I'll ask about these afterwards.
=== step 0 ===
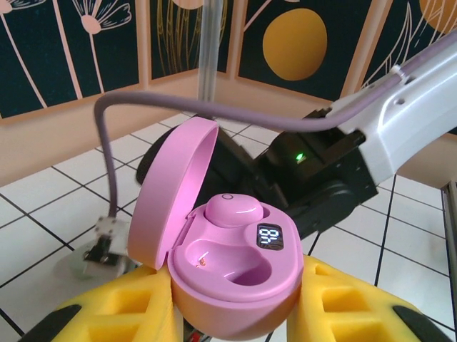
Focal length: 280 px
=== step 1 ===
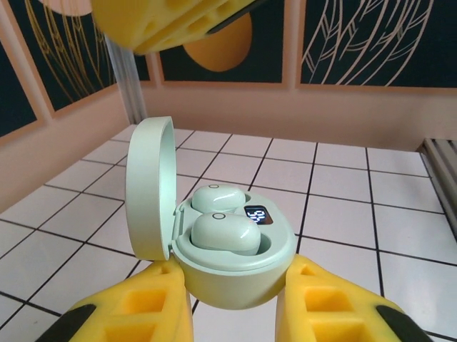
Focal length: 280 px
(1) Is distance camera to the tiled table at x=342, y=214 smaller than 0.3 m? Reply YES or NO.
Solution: NO
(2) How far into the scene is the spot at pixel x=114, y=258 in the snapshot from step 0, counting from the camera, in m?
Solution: ~0.242 m
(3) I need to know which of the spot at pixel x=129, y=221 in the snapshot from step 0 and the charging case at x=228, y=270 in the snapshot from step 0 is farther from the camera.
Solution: the spot at pixel x=129, y=221 in the snapshot from step 0
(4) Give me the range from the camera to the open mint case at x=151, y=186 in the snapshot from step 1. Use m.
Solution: ~0.066 m
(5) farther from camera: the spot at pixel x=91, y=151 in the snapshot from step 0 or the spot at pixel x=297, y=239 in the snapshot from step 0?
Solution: the spot at pixel x=91, y=151 in the snapshot from step 0
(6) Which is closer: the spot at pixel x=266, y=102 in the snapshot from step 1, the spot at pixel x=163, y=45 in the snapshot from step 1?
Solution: the spot at pixel x=163, y=45 in the snapshot from step 1
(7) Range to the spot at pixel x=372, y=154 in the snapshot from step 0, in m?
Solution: ~0.200 m
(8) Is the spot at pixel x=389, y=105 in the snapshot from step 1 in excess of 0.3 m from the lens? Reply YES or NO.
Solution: YES
